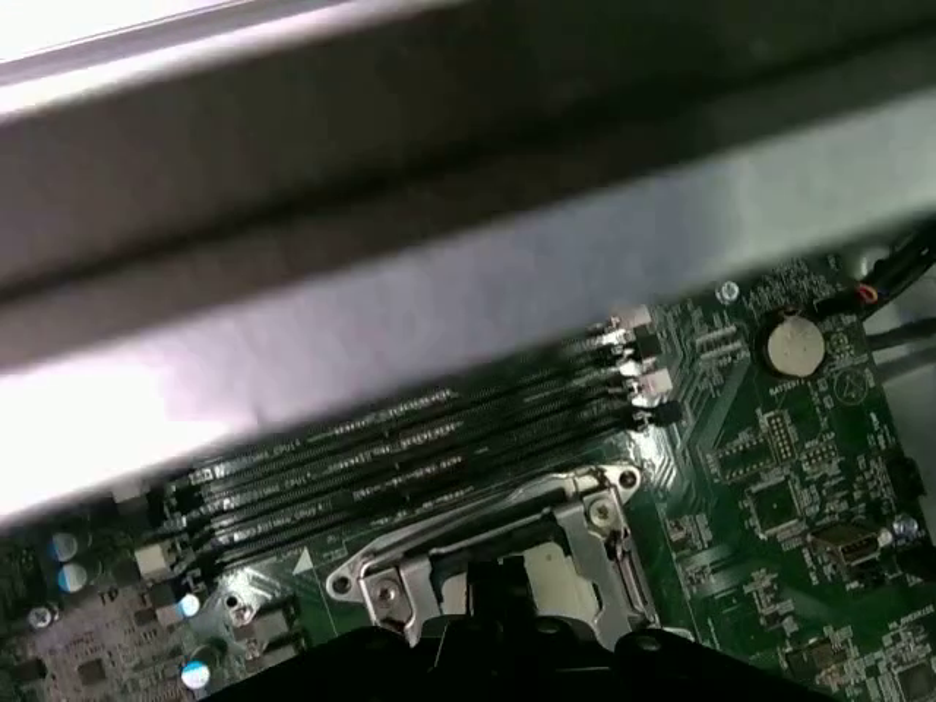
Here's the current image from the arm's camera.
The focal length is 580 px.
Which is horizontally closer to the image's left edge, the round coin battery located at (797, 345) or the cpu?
the cpu
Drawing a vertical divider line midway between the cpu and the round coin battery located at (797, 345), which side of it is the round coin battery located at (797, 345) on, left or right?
right
